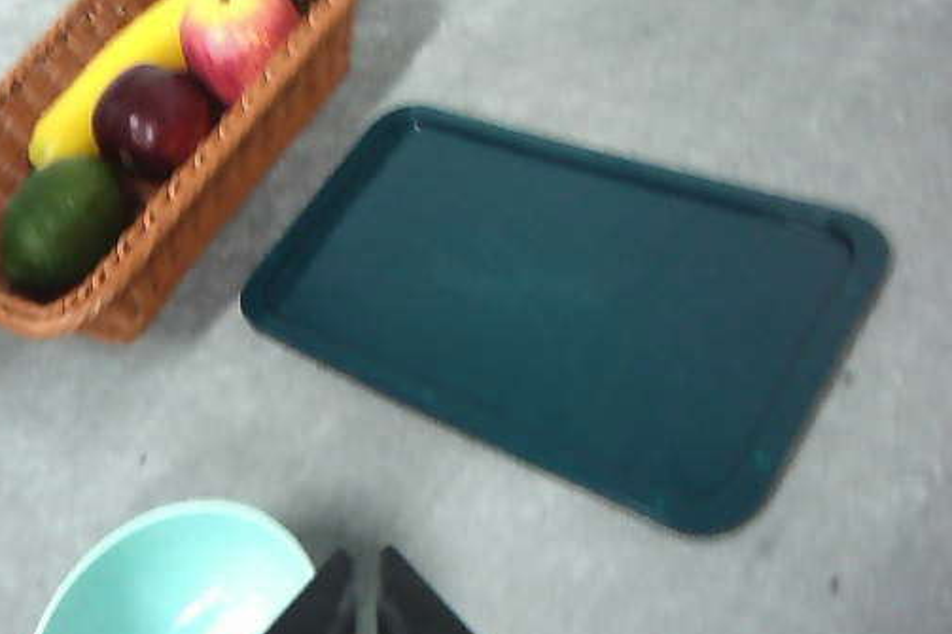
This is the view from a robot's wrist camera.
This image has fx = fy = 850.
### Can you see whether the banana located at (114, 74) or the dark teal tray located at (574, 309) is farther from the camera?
The banana is further.

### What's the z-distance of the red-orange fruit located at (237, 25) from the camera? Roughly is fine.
About 47 cm.

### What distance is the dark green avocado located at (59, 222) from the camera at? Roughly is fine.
It's roughly 45 cm from the lens.

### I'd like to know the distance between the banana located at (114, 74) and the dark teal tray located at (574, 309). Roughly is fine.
31 cm or so.

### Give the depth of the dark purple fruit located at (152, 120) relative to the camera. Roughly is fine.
It's roughly 46 cm from the lens.

